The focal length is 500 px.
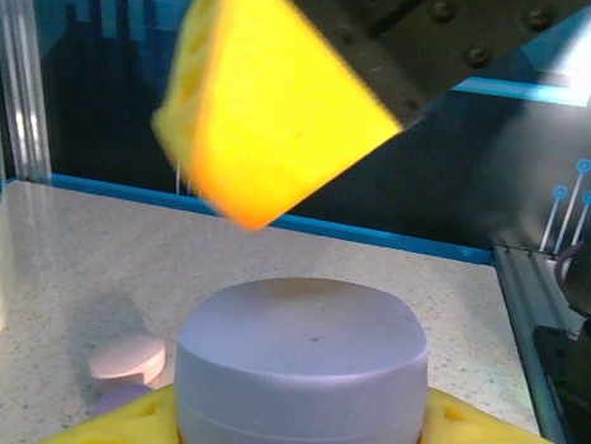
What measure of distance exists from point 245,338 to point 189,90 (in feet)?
0.167

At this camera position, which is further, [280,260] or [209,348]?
[280,260]

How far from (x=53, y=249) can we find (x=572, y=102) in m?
0.637

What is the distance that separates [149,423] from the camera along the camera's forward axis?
0.071 meters

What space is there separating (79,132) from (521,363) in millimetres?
705

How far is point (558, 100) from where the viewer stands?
1.981ft

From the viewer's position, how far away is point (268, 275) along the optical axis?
1.787ft

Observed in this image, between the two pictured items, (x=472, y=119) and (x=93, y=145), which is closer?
(x=472, y=119)

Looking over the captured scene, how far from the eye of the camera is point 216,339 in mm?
71

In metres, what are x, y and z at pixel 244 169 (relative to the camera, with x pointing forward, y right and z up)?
(0.085, -0.009, 0.009)

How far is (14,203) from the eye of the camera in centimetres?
67.1

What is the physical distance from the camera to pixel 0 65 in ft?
2.409

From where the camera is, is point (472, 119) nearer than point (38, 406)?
No

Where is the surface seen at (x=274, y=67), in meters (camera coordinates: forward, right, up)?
(0.100, -0.004, 0.031)

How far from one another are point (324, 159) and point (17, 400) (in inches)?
13.54

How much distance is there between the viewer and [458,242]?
0.697 meters

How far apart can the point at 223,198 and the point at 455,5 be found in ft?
0.257

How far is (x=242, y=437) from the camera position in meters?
0.060

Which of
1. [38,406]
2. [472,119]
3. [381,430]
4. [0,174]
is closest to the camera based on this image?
[381,430]

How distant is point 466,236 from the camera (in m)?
0.692

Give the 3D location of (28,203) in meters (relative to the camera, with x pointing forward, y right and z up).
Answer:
(0.676, -0.368, 0.025)

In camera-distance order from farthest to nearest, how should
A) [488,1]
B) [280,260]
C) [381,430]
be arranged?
[280,260] > [488,1] > [381,430]

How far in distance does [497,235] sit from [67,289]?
1.781 feet
